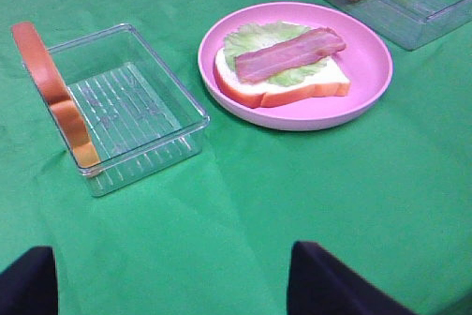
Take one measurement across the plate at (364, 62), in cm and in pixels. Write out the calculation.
Actual size ≈ 20.7 cm
Opposite edges: (199, 66), (391, 66)
Size in pixels = 391 - 199 = 192 px
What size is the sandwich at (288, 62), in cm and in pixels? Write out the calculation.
Actual size ≈ 13.4 cm
Opposite edges: (213, 69), (333, 59)
Size in pixels = √((333 - 213)² + (69 - 59)²) = 120 px
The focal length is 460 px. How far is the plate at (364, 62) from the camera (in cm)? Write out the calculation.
Depth = focal length × actual size / size in pixels = 460 × 20.7 / 192 = 49.6 cm
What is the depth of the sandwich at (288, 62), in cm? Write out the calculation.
Depth = focal length × actual size / size in pixels = 460 × 13.4 / 120 = 51.4 cm
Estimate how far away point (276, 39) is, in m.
0.542
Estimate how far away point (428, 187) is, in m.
0.432
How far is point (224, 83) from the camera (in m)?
0.507
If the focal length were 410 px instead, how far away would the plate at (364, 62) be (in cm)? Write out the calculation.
Depth = focal length × actual size / size in pixels = 410 × 20.7 / 192 = 44.2 cm
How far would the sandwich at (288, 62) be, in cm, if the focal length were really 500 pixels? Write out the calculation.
Depth = focal length × actual size / size in pixels = 500 × 13.4 / 120 = 55.8 cm
